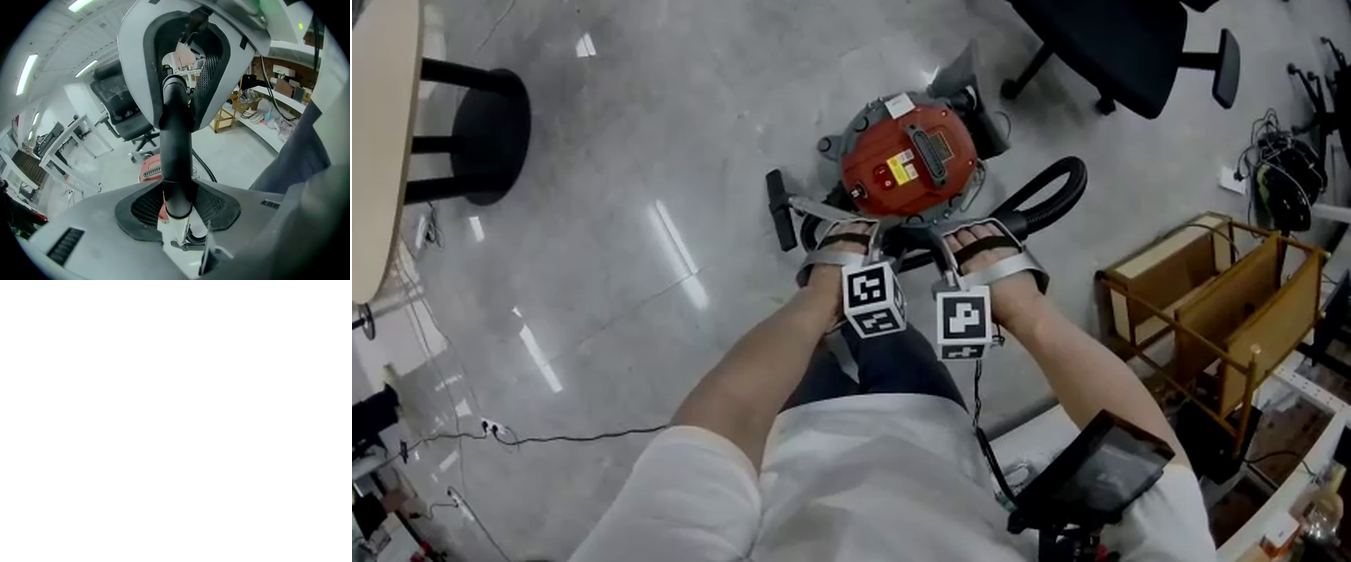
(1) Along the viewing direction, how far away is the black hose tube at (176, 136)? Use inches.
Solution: Around 3.0 in.
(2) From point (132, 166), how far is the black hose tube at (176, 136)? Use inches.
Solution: Around 42.0 in.
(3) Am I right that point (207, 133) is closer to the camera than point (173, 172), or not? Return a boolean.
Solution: False
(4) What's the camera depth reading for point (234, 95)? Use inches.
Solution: Around 30.6 in.
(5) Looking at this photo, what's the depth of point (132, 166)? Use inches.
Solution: Around 36.6 in.
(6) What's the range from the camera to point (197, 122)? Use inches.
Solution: Around 3.0 in.
